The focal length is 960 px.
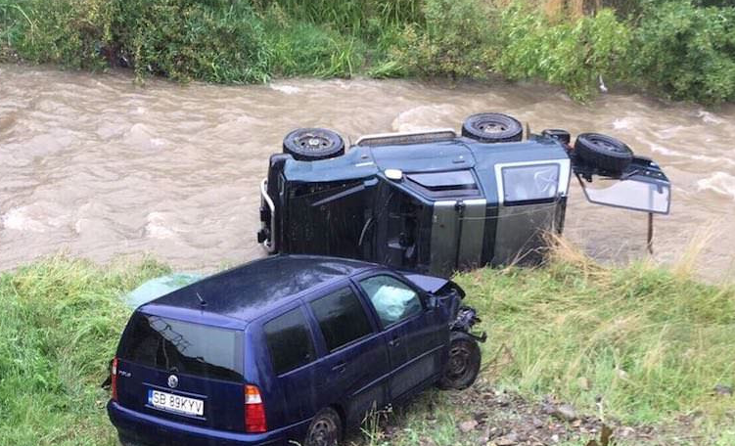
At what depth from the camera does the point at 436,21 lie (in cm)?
1723

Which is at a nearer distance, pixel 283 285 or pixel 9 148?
pixel 283 285

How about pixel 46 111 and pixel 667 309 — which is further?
pixel 46 111

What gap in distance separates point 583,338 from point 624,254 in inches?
116

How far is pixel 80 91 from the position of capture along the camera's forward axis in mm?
15905

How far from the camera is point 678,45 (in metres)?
16.8

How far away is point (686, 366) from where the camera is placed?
8.34 metres

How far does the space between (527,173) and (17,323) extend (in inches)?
206

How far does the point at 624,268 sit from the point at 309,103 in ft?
24.5

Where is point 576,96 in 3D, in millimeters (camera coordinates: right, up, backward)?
(3624, 2195, -16753)

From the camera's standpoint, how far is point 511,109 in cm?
1635

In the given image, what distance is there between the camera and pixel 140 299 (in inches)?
357

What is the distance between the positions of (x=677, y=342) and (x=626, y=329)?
451 millimetres

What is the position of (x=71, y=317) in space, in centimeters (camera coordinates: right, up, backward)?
(-274, -88, -889)

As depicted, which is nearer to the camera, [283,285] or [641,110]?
[283,285]

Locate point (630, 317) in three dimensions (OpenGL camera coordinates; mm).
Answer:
(2418, -867, -8926)

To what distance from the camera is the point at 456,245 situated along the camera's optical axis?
994cm

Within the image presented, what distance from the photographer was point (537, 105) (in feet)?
54.4

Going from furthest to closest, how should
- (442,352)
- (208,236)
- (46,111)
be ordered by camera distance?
(46,111) > (208,236) > (442,352)

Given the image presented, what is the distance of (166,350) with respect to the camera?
668 centimetres

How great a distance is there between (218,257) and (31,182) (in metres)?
3.25

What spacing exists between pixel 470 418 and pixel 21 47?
1256cm

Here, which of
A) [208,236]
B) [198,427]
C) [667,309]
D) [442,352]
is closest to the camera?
[198,427]
